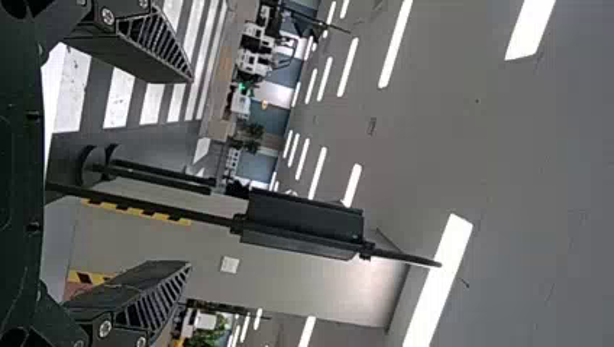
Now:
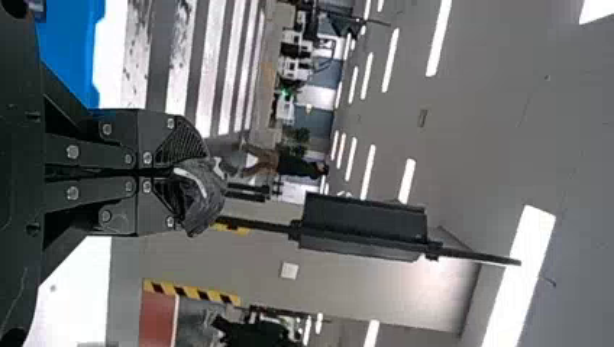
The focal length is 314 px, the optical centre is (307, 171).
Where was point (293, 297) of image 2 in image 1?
[231, 291]
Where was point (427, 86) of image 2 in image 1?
[379, 96]
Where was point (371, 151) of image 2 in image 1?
[322, 153]
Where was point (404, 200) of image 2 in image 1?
[348, 203]
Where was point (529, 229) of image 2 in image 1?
[451, 234]
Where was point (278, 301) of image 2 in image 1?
[216, 296]
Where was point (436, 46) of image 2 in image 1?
[390, 60]
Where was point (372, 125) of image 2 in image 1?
[326, 127]
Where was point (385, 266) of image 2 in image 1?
[323, 264]
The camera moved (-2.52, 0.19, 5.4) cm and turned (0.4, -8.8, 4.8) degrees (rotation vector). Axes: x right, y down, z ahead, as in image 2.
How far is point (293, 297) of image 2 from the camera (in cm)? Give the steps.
Same point in image 1: (231, 291)
Lens distortion: small
Without the rotation = (231, 291) rotated by (-0.4, 8.8, -4.8) degrees = (291, 295)
Parallax in x = 291 − 293 = -2 px, too small to triangulate
Estimated depth ≈ 249.7 cm
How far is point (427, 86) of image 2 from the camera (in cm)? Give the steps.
Same point in image 1: (379, 96)
Lens distortion: small
Without the rotation = (379, 96) rotated by (-0.4, 8.8, -4.8) degrees = (425, 87)
Parallax in x = 425 − 427 = -2 px, too small to triangulate
Estimated depth ≈ 418.1 cm
